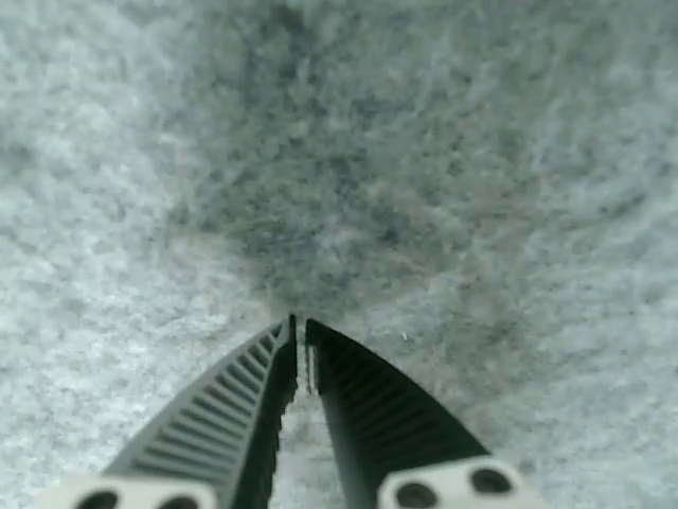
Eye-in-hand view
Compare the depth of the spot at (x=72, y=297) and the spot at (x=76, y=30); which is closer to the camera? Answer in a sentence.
It looks like the spot at (x=76, y=30) is nearer.
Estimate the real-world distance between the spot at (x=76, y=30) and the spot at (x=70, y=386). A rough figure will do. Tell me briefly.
Looks like 4 inches.
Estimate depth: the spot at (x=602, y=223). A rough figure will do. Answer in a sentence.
The camera is 5 inches from the spot at (x=602, y=223).
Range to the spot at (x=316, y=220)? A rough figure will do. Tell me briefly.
Roughly 4 inches from the viewpoint.
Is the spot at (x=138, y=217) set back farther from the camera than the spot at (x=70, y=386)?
no
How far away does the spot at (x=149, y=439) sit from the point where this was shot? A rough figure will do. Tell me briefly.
Approximately 3 inches.
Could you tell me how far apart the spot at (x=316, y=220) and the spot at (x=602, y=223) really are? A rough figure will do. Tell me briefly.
Somewhere around 3 inches.
